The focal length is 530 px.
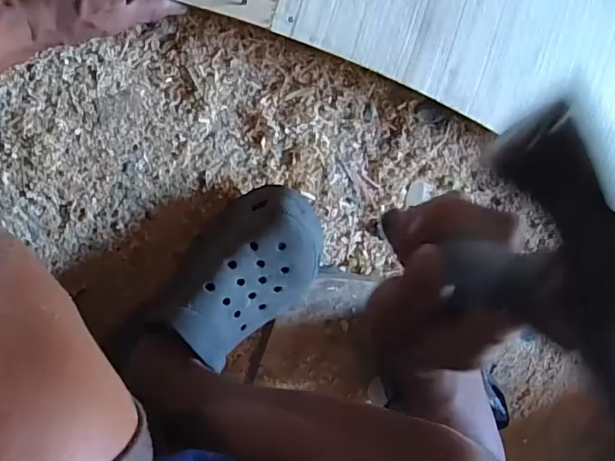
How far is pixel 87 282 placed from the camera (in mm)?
516

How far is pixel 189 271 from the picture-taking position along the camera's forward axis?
53.5 centimetres

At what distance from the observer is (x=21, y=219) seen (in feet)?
1.505

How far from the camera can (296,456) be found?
27.6cm

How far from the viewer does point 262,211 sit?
0.505m

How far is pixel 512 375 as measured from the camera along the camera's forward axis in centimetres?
80.6

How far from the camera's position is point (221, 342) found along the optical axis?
493 mm

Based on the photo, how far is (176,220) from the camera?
1.709 feet
